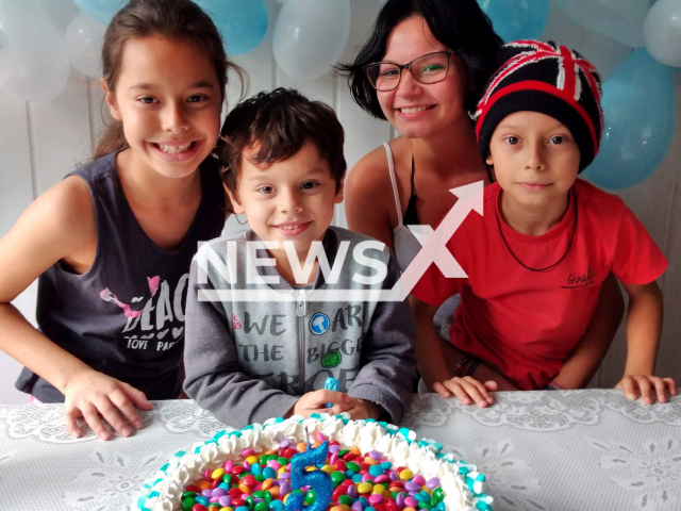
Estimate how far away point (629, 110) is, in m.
1.495
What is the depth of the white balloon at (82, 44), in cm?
146.1
